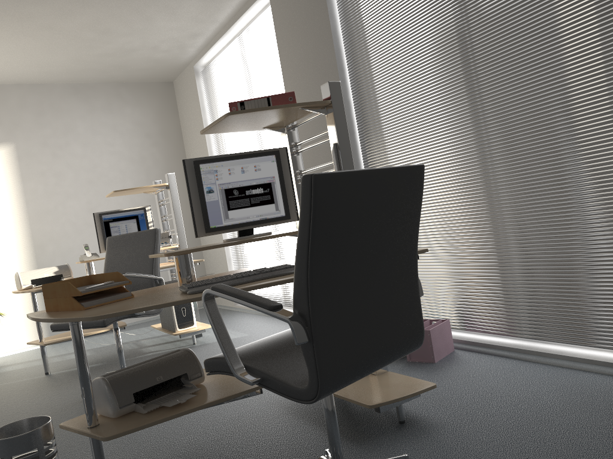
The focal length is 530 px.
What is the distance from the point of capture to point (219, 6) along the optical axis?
487 centimetres

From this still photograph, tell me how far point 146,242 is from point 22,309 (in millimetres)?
3045

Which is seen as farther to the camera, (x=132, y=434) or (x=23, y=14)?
(x=23, y=14)

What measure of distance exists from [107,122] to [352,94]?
3.83 m

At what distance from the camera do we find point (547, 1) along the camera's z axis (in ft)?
8.23

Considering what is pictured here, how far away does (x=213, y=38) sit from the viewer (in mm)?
5641

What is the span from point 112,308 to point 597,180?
2.16m

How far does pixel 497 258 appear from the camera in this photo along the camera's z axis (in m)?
2.99

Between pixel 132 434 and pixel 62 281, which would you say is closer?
pixel 62 281

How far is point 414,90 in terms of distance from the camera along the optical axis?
10.9ft

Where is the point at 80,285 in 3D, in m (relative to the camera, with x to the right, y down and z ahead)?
(-1.00, 0.25, 2.35)

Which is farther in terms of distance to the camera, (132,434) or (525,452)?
(132,434)

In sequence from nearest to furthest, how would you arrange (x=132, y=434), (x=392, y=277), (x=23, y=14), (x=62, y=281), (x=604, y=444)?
1. (x=392, y=277)
2. (x=604, y=444)
3. (x=62, y=281)
4. (x=132, y=434)
5. (x=23, y=14)

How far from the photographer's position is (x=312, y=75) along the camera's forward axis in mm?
4167

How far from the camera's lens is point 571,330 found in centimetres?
267

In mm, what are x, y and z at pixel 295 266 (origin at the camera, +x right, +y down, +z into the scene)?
(-28, 96, 1369)

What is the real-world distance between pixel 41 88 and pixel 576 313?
6012mm

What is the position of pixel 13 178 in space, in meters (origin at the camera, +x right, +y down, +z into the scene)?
(-3.29, -0.58, 5.96)

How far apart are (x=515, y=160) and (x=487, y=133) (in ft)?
0.75

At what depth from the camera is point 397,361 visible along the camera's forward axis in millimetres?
3194

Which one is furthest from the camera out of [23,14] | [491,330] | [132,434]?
[23,14]

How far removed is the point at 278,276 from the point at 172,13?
3.70 m

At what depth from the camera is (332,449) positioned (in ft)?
5.54
